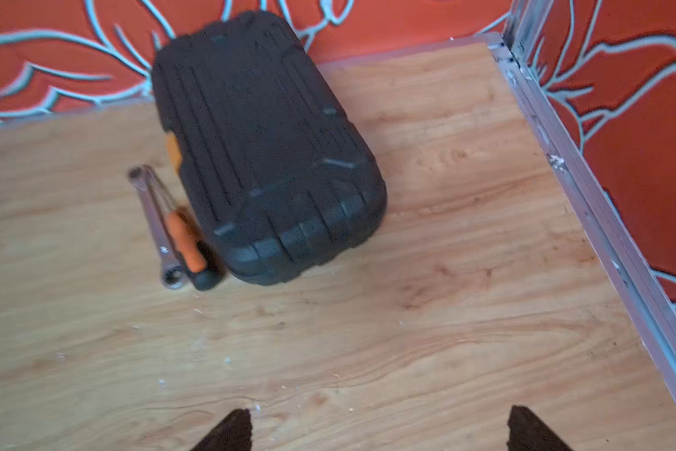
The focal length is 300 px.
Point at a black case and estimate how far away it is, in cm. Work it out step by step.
Pixel: (261, 149)
Opposite edges: (183, 184), (339, 105)
Size in the image = sqrt((339 - 183)^2 + (184 - 105)^2) = 175 px
Real size: about 13.1 cm
Depth = focal length * real size / size in the image = 300 * 13.1 / 175 = 22.5 cm
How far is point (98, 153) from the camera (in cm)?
31.9
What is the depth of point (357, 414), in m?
0.23
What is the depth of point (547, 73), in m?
0.36
